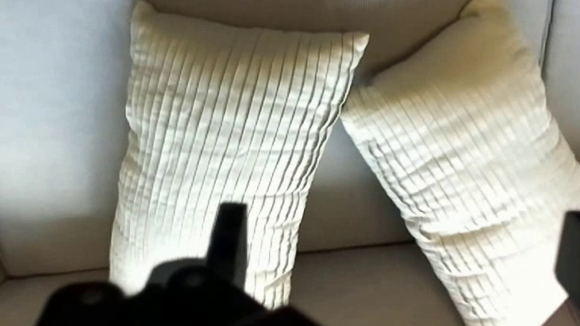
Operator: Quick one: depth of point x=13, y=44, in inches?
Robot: About 29.5 in.
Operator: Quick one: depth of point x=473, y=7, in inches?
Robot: About 30.2 in.
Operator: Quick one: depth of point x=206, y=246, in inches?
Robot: About 28.7 in.
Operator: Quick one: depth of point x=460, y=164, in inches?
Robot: About 27.8 in.
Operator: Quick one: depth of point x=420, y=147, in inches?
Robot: About 27.8 in.
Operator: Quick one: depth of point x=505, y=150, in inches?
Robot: About 27.8 in.
